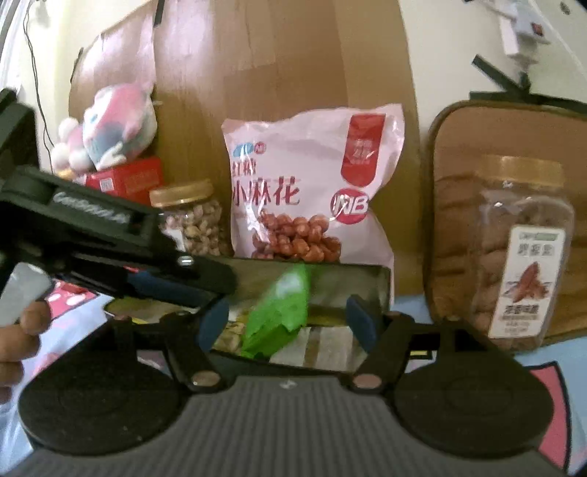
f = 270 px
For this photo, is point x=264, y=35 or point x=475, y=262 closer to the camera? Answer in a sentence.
Between point x=264, y=35 and point x=475, y=262, the lens is nearest to point x=475, y=262.
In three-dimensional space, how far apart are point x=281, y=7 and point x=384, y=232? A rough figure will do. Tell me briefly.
Straight-line distance, point x=281, y=7 to point x=384, y=232: 331 millimeters.
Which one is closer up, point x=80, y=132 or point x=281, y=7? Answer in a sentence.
Weighing point x=80, y=132 against point x=281, y=7 for camera distance, the nearer is point x=281, y=7.
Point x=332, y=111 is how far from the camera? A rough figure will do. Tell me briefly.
The camera's distance to point x=332, y=111 comes out to 305 millimeters.
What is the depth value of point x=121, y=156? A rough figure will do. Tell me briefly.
The photo places point x=121, y=156 at a depth of 327 millimeters.
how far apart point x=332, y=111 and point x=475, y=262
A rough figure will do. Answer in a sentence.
Measured point to point, point x=332, y=111 and point x=475, y=262 are 232 millimeters apart.
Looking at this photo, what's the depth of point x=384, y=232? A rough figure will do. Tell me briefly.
The range from the camera to point x=384, y=232 is 294 millimeters.
